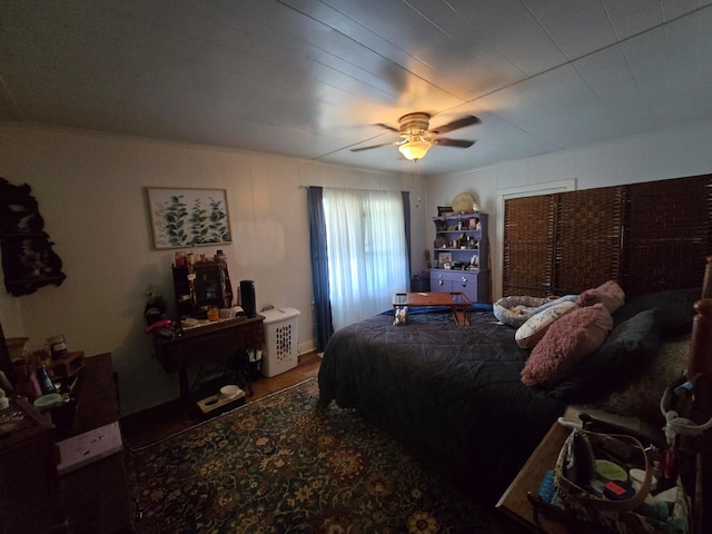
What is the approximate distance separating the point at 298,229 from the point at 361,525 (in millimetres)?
2833

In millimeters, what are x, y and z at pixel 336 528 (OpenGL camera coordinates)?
(-99, -1335, -1485)

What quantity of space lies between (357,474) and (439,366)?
0.84 m

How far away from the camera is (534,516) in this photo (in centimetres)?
79

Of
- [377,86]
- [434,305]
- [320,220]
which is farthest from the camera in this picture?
[320,220]

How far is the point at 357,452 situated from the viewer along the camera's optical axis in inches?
78.3

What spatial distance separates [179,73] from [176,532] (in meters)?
2.39

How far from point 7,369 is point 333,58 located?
2124 millimetres

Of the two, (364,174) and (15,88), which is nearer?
(15,88)

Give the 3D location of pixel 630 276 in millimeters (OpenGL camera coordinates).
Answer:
(2598, -90, -2762)

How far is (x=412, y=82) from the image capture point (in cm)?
173

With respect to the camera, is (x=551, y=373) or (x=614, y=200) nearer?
(x=551, y=373)

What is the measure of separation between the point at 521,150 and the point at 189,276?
379 cm

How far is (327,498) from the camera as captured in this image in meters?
1.65

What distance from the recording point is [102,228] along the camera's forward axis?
2389 millimetres

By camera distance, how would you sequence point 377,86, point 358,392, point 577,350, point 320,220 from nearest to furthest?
point 577,350, point 377,86, point 358,392, point 320,220

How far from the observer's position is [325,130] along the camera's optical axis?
2.49 meters

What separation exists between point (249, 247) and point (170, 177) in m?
0.96

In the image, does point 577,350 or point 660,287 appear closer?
point 577,350

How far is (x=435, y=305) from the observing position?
274 cm

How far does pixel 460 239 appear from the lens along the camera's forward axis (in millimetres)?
4523

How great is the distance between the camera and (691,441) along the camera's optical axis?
2.21 ft

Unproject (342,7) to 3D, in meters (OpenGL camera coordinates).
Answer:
(-0.05, 1.00, -1.12)
